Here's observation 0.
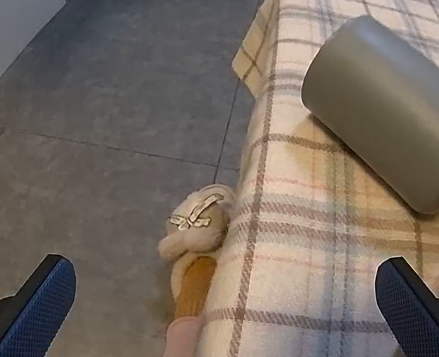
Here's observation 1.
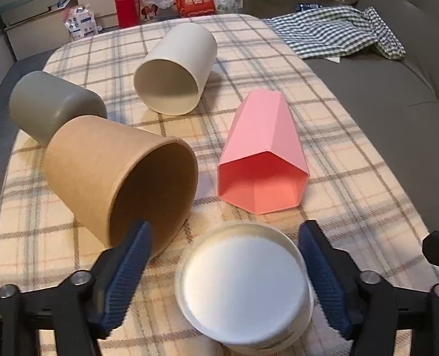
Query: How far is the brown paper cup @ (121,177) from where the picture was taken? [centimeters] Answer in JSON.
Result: {"answer_cm": 13}
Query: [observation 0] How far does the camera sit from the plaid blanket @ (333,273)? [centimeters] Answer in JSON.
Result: {"answer_cm": 17}
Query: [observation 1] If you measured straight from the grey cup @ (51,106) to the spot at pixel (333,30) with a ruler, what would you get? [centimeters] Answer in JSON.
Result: {"answer_cm": 89}
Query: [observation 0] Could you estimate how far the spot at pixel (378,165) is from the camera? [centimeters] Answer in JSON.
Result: {"answer_cm": 18}
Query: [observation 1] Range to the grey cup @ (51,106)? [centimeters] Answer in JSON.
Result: {"answer_cm": 20}
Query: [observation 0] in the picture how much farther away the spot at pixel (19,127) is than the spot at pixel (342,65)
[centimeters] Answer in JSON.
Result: {"answer_cm": 72}
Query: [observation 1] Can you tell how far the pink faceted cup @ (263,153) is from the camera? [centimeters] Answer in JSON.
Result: {"answer_cm": 16}
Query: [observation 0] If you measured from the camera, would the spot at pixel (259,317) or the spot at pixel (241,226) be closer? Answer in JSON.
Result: {"answer": "spot at pixel (259,317)"}
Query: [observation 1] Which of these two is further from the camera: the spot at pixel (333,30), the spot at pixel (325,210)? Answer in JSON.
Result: {"answer": "spot at pixel (333,30)"}
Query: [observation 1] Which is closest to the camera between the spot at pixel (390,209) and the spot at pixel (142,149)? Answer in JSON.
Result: {"answer": "spot at pixel (142,149)"}
